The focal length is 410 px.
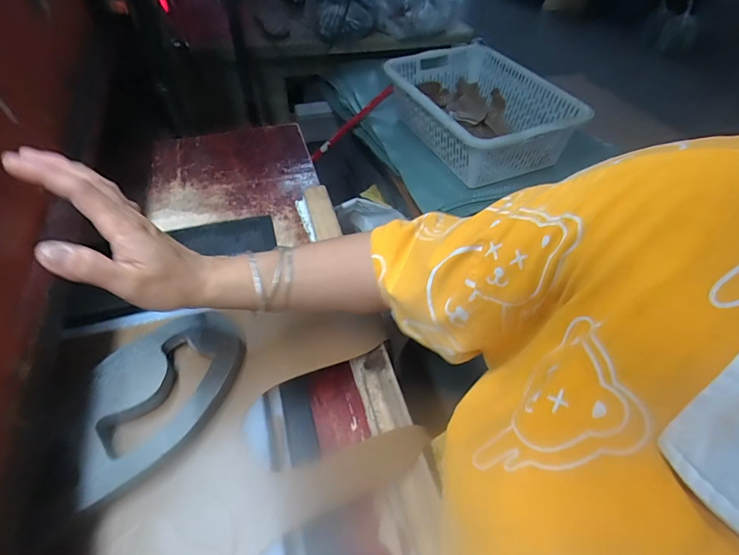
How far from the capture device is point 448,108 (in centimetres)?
124.5

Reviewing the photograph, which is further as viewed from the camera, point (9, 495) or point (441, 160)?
point (441, 160)

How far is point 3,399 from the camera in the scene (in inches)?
11.16

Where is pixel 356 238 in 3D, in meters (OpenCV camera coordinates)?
(-0.011, -0.035, 0.363)

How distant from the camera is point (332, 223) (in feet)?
1.890

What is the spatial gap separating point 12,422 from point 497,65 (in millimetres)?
1439

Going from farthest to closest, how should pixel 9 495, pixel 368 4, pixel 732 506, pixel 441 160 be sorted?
pixel 368 4
pixel 441 160
pixel 9 495
pixel 732 506

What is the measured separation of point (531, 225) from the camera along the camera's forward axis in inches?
9.43

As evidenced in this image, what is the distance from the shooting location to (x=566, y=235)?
221 mm

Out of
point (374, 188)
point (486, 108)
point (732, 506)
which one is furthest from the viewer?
point (374, 188)

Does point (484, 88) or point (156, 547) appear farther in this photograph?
point (484, 88)

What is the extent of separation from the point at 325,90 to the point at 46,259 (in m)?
1.535

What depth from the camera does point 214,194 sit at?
64.5 centimetres

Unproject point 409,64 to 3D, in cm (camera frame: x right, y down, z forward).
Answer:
(12.3, -65.4, 126.1)

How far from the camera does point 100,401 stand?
342mm

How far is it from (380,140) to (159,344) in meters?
1.075

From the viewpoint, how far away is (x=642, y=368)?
0.587 ft

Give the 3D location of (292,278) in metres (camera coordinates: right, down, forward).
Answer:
(-0.063, 0.001, 0.339)

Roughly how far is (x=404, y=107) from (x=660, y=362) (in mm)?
1173

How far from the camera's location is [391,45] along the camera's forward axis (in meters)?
1.704

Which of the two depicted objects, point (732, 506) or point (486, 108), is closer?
point (732, 506)

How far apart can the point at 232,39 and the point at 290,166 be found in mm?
979

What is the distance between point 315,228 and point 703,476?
0.501 meters
